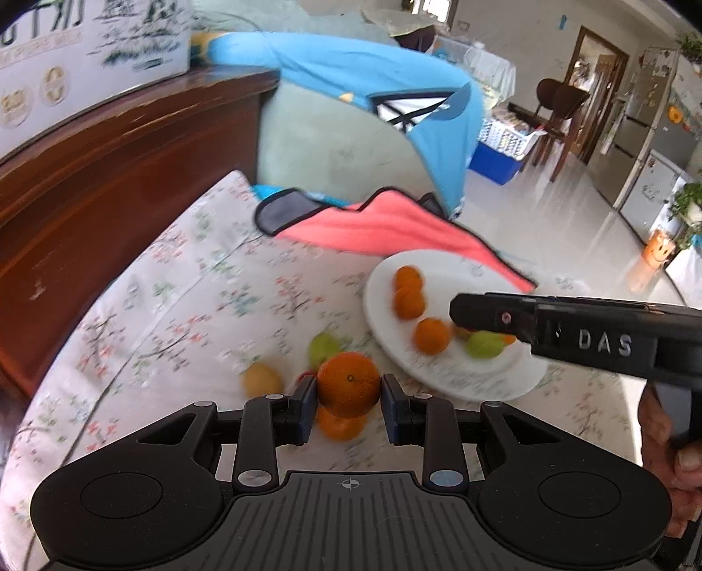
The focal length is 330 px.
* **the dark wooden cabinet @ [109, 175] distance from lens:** 8.0 inches
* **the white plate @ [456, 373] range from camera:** 10.7 inches
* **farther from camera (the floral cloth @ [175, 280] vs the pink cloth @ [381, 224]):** The pink cloth
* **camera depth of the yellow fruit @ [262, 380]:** 8.9 inches
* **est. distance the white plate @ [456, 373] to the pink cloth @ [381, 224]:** 7.9 inches
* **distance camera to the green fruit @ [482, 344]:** 11.3 inches
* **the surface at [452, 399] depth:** 10.3 inches
